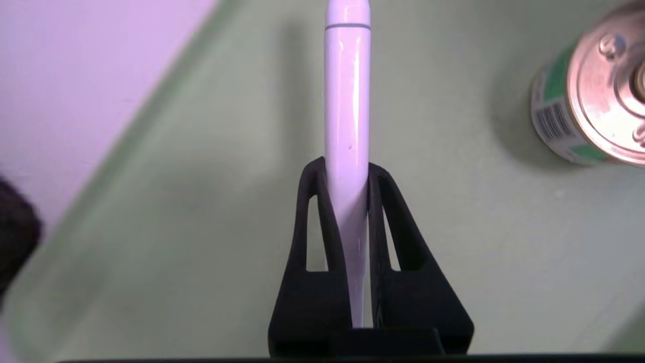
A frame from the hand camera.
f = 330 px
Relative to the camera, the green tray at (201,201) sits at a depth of nineteen centimetres.
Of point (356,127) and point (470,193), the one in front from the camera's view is point (356,127).
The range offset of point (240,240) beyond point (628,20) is six centimetres.
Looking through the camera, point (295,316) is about seven centimetres away.
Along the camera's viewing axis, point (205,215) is nineteen centimetres out.
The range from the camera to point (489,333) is sixteen centimetres.
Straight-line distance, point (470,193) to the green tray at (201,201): fifteen centimetres.
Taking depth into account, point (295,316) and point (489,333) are fourteen centimetres apart.
